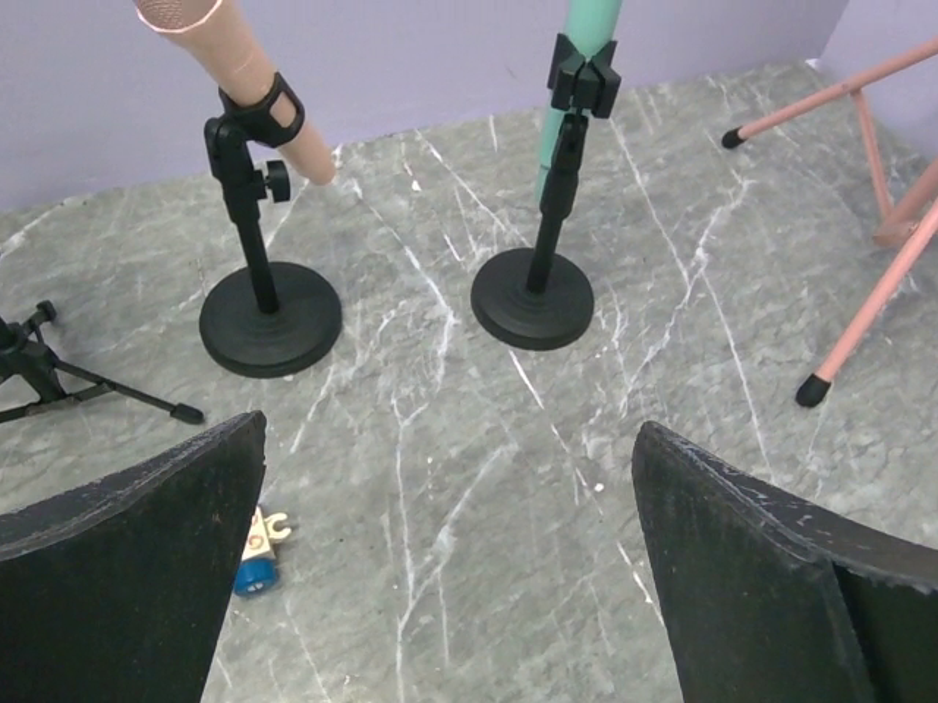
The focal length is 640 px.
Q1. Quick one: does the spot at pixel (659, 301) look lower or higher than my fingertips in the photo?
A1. higher

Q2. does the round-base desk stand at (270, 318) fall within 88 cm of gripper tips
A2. yes

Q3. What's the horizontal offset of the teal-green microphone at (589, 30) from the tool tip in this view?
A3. right by 7.9 cm

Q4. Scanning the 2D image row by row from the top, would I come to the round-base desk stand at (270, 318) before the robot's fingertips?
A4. yes

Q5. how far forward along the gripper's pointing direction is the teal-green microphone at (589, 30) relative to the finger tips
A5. ~34.7 cm

